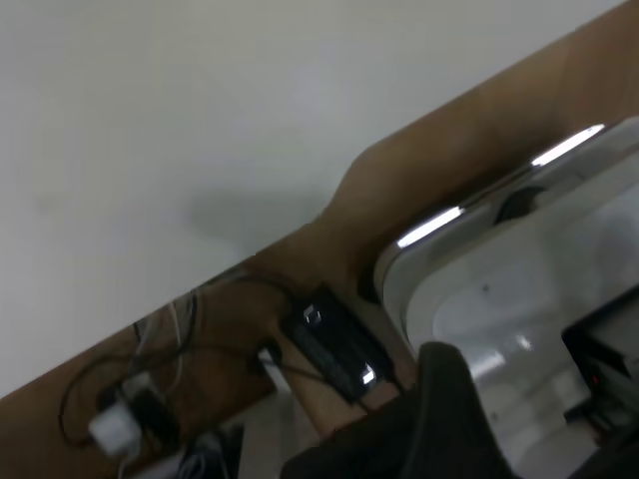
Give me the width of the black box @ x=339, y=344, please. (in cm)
13.7 cm
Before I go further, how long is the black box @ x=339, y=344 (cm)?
24.5 cm
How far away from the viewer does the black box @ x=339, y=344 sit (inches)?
52.4 in
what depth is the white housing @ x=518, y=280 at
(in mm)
739 mm
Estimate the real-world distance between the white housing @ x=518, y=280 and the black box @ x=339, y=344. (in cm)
64.9 cm
